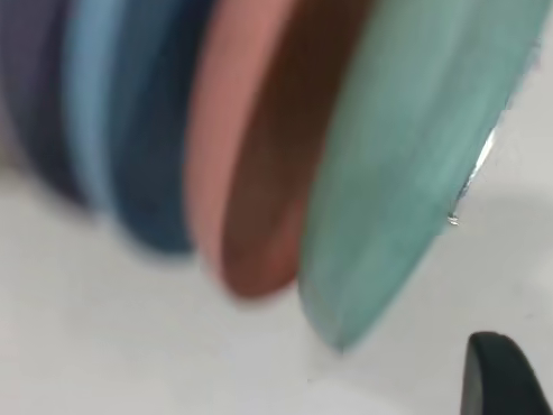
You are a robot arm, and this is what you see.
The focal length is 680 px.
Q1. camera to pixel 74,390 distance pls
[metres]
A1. 0.404 metres

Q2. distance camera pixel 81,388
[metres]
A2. 0.403 metres

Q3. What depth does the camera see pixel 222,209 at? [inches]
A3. 7.1 inches

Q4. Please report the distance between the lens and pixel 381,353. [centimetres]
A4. 35.4 centimetres

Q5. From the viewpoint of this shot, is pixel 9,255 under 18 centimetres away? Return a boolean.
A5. false

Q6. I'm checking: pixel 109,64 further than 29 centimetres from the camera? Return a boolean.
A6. false

